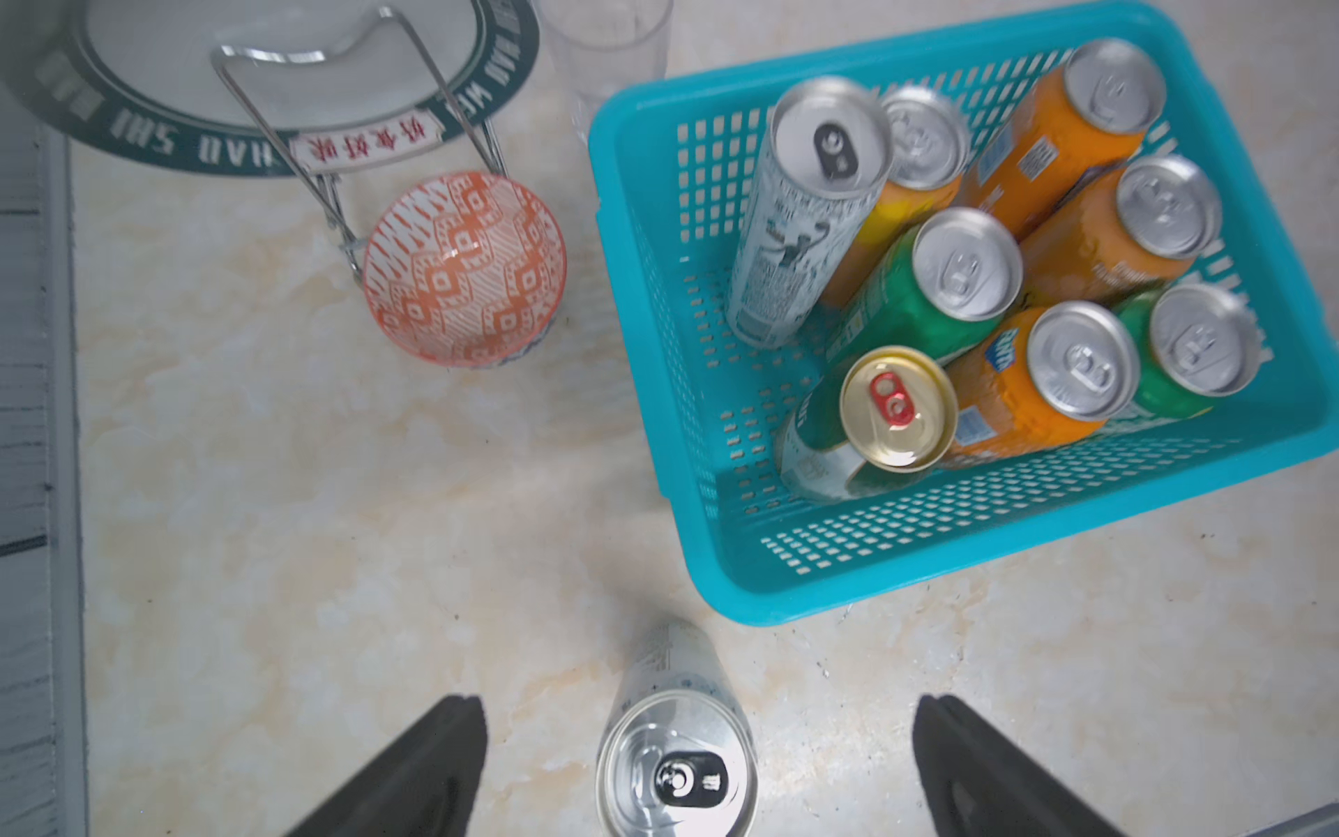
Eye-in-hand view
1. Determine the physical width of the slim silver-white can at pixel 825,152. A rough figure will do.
51 millimeters
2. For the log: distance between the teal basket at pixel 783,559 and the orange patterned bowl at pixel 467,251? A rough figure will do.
276 millimeters
